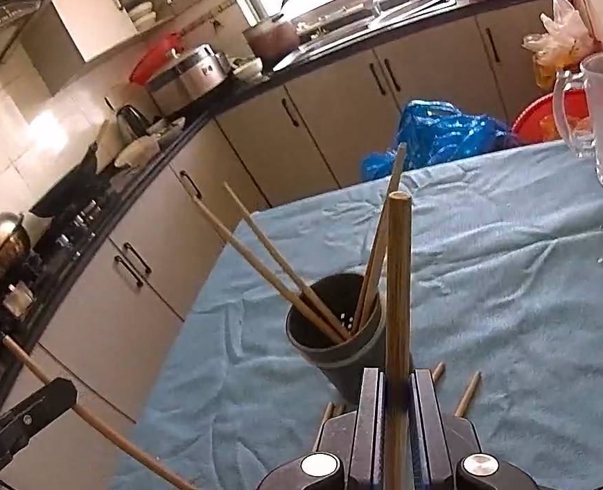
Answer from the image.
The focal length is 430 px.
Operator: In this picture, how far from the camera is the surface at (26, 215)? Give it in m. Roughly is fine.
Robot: The surface at (26, 215) sits 1.41 meters from the camera.
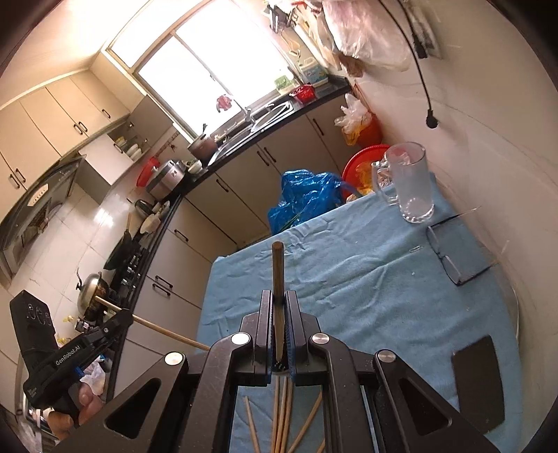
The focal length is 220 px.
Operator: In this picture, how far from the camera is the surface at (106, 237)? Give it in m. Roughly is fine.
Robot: The surface at (106, 237) sits 1.31 meters from the camera.
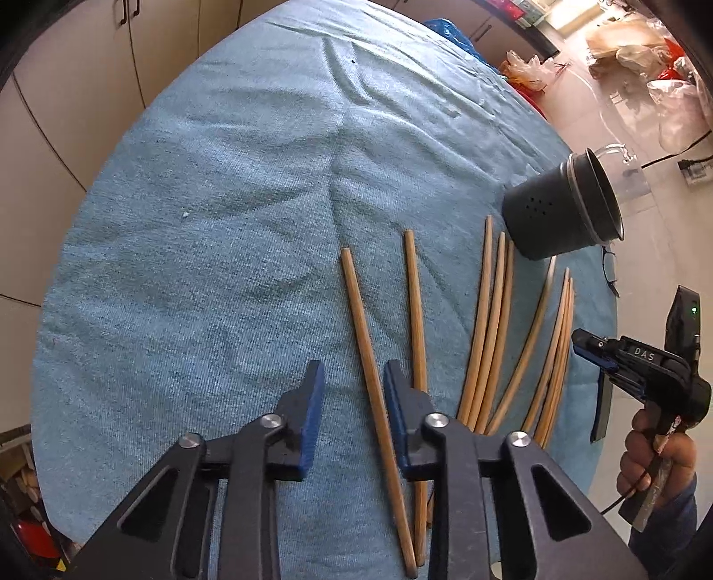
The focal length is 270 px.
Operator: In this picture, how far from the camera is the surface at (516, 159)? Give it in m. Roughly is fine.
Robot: The surface at (516, 159) sits 0.25 meters from the camera.
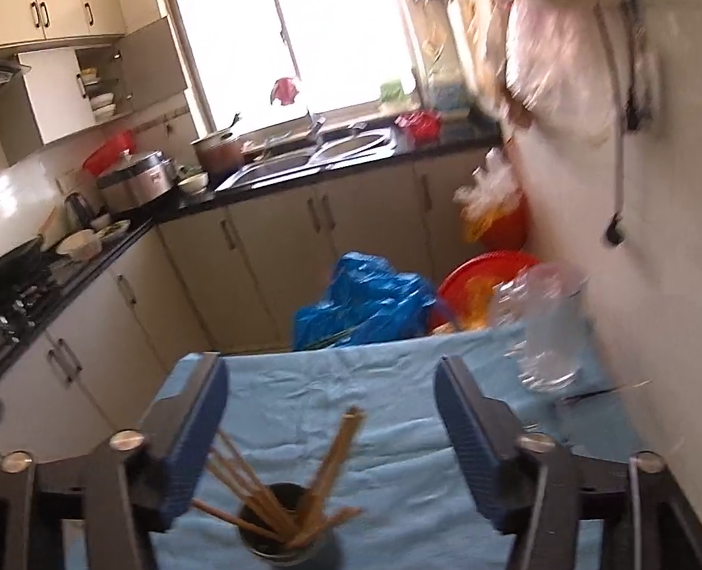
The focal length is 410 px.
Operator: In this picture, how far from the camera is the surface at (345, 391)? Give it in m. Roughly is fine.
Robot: The surface at (345, 391) sits 0.57 meters from the camera.
